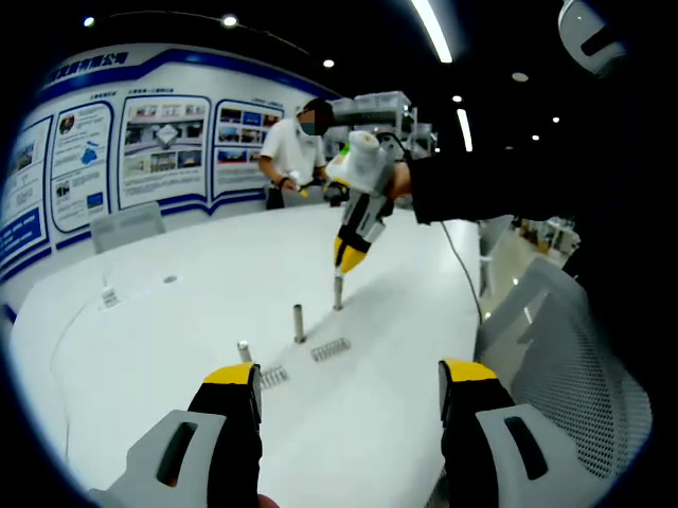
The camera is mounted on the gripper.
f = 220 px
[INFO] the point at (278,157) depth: 1341 mm.
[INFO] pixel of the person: (291,159)
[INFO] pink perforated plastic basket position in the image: Not in frame.
